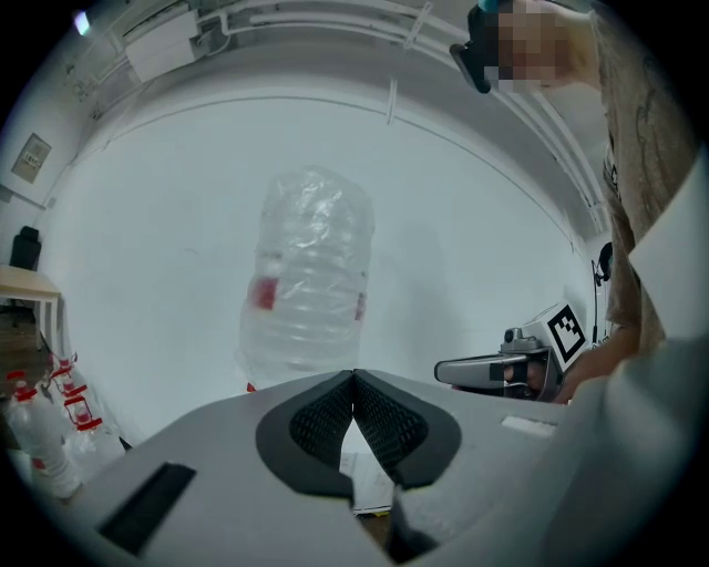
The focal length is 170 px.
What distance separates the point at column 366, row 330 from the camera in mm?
around 539 mm
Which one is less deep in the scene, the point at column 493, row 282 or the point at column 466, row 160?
the point at column 493, row 282
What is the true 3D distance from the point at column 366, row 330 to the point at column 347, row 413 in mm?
around 457 mm
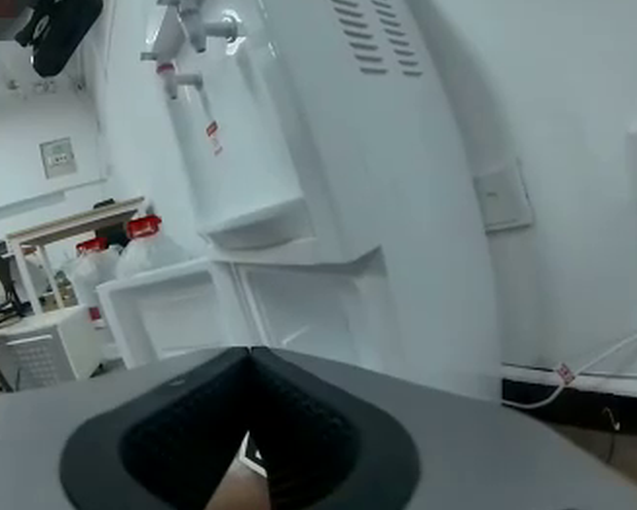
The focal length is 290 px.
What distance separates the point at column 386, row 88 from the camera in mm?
around 269 mm
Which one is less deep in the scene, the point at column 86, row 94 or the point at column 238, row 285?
the point at column 238, row 285
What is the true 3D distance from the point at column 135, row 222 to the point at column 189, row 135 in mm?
around 693 mm
